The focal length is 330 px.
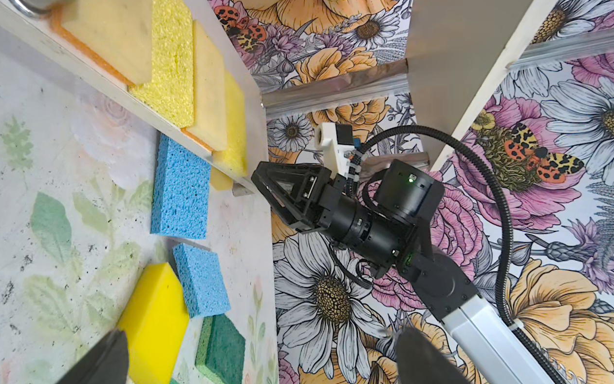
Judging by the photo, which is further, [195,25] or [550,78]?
[550,78]

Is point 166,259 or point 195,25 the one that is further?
point 166,259

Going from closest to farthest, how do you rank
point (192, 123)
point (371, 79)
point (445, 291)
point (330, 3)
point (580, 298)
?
point (192, 123) → point (445, 291) → point (371, 79) → point (330, 3) → point (580, 298)

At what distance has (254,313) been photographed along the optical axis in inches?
25.26

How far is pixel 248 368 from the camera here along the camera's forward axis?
1.914ft

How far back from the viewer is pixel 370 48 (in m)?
0.816

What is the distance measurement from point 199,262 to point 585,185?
0.870m

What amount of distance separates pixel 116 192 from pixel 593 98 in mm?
1053

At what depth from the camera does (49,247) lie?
0.222 metres

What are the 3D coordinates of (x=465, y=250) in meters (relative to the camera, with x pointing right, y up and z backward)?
(0.362, -0.124, -0.834)

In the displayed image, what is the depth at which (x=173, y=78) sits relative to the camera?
269 mm

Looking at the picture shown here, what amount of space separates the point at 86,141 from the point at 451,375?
11.81 inches

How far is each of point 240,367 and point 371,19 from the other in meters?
0.685

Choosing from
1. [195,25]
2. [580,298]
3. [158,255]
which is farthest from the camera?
[580,298]

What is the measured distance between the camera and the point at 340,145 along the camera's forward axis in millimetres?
442

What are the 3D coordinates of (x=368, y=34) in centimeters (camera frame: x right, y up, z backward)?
(14.0, 34.9, -77.1)

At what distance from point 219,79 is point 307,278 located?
0.621m

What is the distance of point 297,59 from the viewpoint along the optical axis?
0.819m

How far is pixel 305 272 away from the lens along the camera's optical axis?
883mm

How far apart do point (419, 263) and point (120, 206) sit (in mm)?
337

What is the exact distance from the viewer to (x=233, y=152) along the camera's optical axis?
1.293 feet

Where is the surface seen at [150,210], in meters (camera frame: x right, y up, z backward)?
(-0.174, -0.019, -0.346)

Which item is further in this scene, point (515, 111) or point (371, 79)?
point (515, 111)
